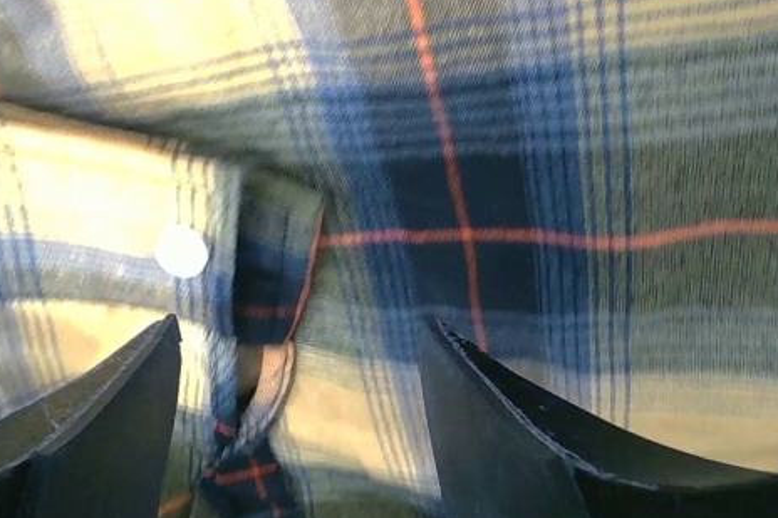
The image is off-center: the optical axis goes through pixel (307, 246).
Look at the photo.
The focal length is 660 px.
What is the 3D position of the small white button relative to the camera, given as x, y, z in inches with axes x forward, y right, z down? (6.0, -1.2, 0.0)
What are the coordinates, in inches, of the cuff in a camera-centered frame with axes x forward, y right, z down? (6.1, -2.6, -0.2)
